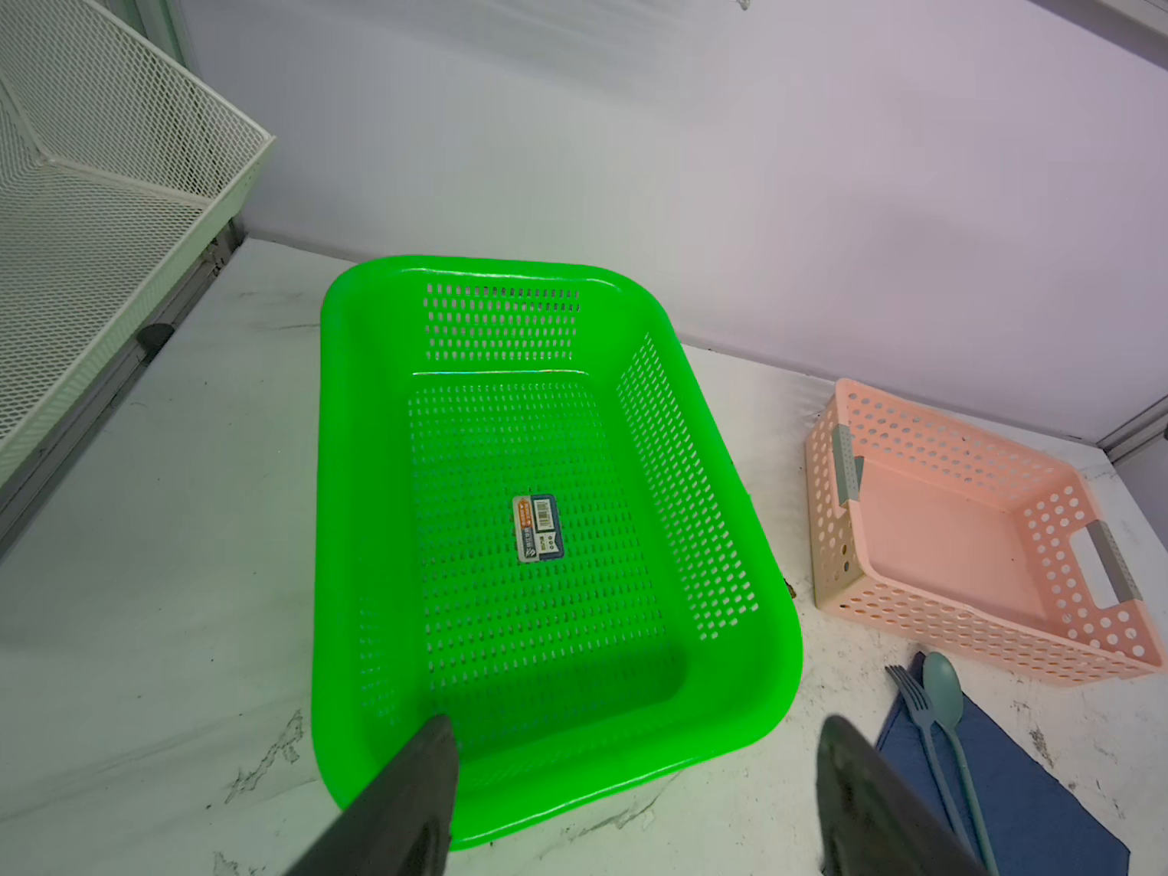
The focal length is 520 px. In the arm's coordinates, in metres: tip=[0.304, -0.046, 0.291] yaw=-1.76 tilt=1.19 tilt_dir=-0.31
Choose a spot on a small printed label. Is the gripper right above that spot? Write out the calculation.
Small printed label: pixel (534, 526)
Spot straight below the gripper: (499, 870)
Gap right in the image ≈ -0.008 m, ignoring height (the point only appears right of the landing spot because of the viewpoint)
Gap up in the image ≈ 0.204 m
Image right, in the arm's axes = (cos(yaw), sin(yaw)) = (cos(-1.76), sin(-1.76)) = (-0.188, -0.982)
Image up, in the arm's axes = (-sin(yaw), cos(yaw)) = (0.982, -0.188)
Move = gap right × image right + gap up × image up = -0.008 × (-0.188, -0.982) + 0.204 × (0.982, -0.188) = (0.202, -0.030) m
New position = tip + move = (0.304, -0.046) + (0.202, -0.030) = (0.506, -0.076) m
Length of the move = √(0.202² + (-0.030)²) = 0.204 m
Lined up (within 0.02 m)? 0.204 ≥ 0.02, so no
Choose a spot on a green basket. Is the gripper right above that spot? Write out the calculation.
Green basket: pixel (351, 491)
Spot straight below the gripper: (499, 870)
Gap right in the image ≈ -0.117 m
Gap up in the image ≈ 0.154 m
Image right, in the arm's axes = (cos(yaw), sin(yaw)) = (cos(-1.76), sin(-1.76)) = (-0.188, -0.982)
Image up, in the arm's axes = (-sin(yaw), cos(yaw)) = (0.982, -0.188)
Move = gap right × image right + gap up × image up = -0.117 × (-0.188, -0.982) + 0.154 × (0.982, -0.188) = (0.173, 0.086) m
New position = tip + move = (0.304, -0.046) + (0.173, 0.086) = (0.477, 0.040) m
Length of the move = √(0.173² + 0.086²) = 0.193 m
Lined up (within 0.02 m)? 0.193 ≥ 0.02, so no
